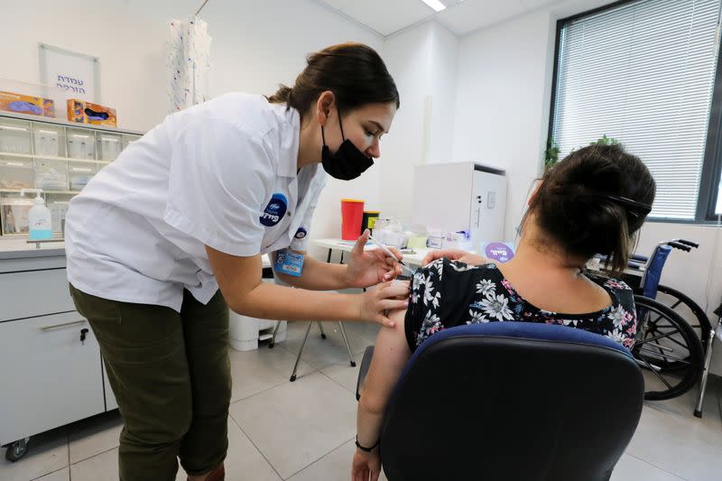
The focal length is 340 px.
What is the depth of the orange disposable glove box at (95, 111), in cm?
174.7
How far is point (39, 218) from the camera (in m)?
1.408
